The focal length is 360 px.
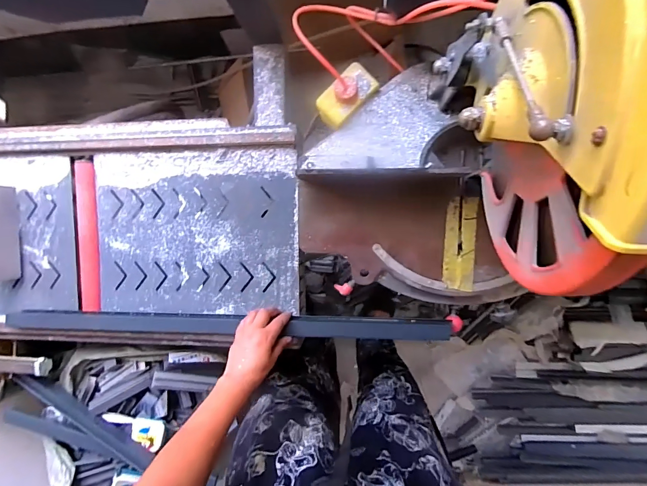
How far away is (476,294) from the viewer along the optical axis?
649 mm

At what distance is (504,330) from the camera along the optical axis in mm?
1306

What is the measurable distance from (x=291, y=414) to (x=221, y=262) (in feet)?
1.008

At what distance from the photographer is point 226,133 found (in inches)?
26.37

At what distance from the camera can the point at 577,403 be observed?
1.273m

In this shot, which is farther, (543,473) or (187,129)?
(543,473)

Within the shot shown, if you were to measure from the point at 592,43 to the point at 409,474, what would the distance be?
569 millimetres

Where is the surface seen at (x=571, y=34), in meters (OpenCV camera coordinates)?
(0.168, -0.141, 0.250)

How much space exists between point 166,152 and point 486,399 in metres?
1.334

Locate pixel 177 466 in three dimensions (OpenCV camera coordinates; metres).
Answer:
(-0.169, 0.258, 0.416)

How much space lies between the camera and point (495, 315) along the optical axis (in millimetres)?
666

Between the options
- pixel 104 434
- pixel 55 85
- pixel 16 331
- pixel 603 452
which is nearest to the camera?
pixel 16 331

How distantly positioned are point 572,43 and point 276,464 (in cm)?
60.8

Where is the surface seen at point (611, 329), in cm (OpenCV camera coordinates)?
(92.7, 27.8, 119.2)

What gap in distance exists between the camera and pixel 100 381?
32.01 inches

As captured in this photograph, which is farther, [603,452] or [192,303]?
[603,452]

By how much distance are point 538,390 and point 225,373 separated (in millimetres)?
1213

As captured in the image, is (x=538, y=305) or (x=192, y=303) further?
(x=538, y=305)

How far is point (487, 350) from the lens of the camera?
4.374ft

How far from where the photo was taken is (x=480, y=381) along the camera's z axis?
4.408ft

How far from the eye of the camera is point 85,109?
1.542m

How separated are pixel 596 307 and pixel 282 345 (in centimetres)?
112.1

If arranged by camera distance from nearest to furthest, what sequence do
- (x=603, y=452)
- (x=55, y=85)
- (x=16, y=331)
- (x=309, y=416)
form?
(x=309, y=416) < (x=16, y=331) < (x=603, y=452) < (x=55, y=85)
